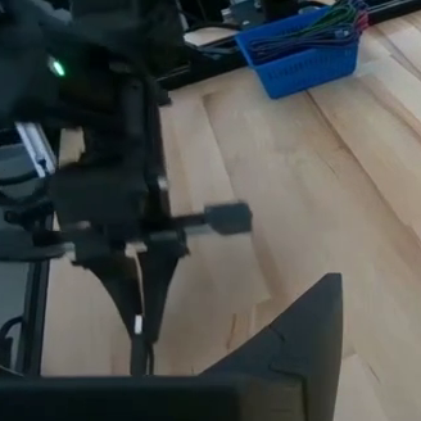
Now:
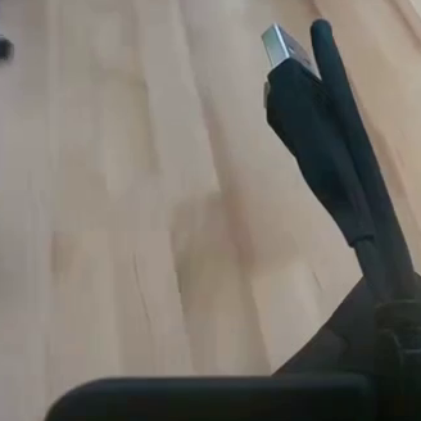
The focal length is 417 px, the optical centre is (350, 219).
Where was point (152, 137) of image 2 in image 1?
[201, 256]
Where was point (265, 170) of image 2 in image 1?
[309, 273]
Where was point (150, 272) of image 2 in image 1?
hidden
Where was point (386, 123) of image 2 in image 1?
[414, 220]
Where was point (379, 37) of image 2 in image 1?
[394, 148]
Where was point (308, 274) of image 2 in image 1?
[364, 367]
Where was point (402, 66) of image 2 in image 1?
[419, 169]
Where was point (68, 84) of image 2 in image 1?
hidden
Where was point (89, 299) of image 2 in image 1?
out of view
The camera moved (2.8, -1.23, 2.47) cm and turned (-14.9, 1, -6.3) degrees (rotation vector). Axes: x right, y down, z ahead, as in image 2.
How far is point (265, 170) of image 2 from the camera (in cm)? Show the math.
Match in image 1: (309, 273)
Lens distortion: small
Corrected for the turn = (309, 273) rotated by (14.9, -1, 6.3) degrees = (302, 159)
Shift in x = 302 - 265 = 37 px
Pixels from centre = 302 - 350 = -48 px
Depth = (focal length * move right - pixels from centre * move ahead) / shift = (417 * 2.8 - (-48) * 2.47) / 37 = (1167.6 - (-118.56)) / 37 = 1286.16 / 37 = 34.8 cm
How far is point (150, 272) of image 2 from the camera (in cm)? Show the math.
Match in image 1: hidden, so can't triangulate
Estimated depth ≈ 31.2 cm
